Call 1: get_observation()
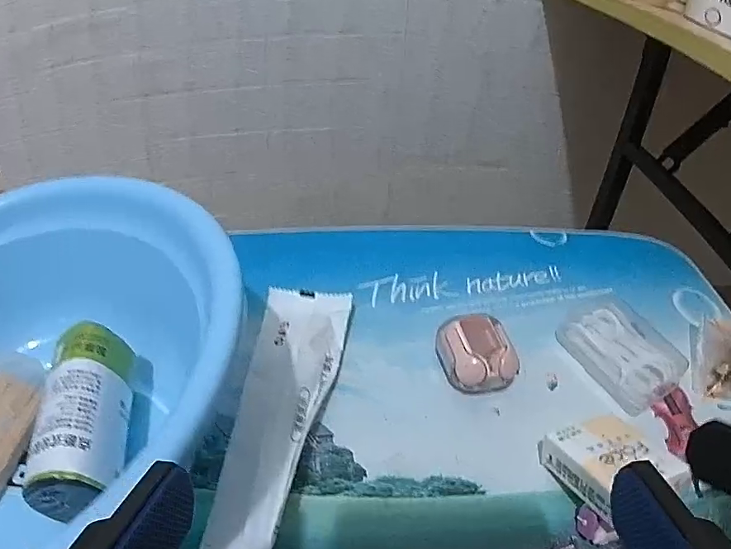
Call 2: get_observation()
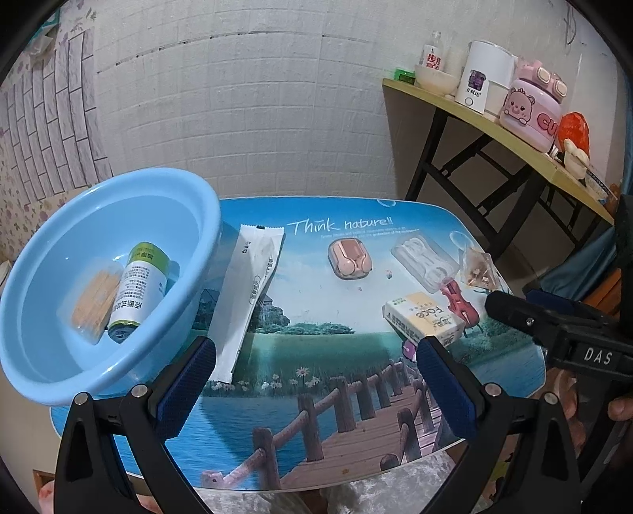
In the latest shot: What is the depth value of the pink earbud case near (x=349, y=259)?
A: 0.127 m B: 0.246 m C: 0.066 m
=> B
